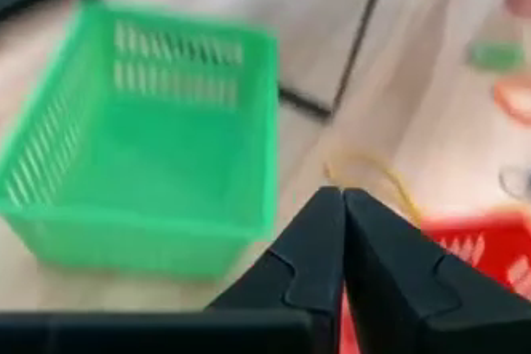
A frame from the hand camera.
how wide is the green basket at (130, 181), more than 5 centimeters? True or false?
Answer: True
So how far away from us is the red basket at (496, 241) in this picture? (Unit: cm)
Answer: 24.6 centimeters.
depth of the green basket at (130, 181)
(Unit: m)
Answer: 0.280 meters from the camera.
